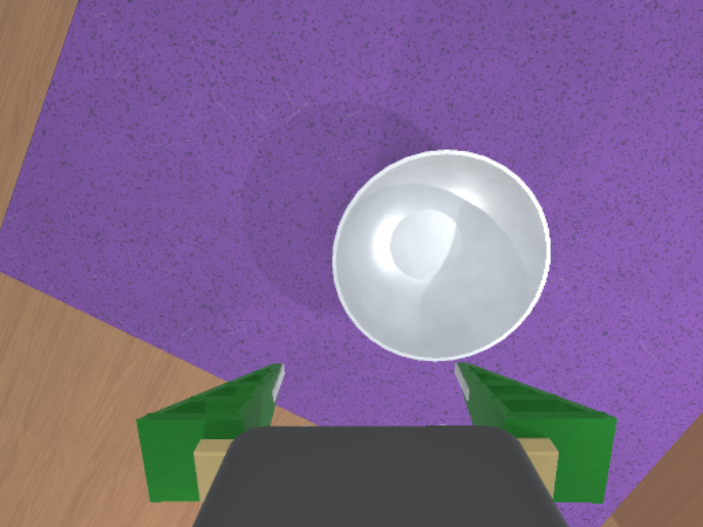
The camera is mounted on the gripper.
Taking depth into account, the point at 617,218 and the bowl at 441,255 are 6.5 inches apart.
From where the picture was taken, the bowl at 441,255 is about 14.8 inches away.
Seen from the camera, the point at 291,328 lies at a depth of 15.7 inches.
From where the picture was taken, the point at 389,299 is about 14.6 inches away.
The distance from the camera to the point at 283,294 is 15.3 inches.
